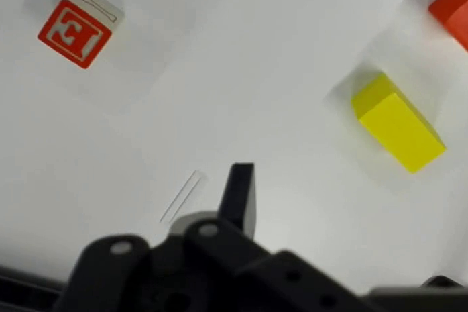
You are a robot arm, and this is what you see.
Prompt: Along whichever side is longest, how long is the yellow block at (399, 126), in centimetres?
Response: 6.7 cm

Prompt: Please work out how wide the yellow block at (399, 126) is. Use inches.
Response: 1.2 in

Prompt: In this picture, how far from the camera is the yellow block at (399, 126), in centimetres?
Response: 31.2 cm

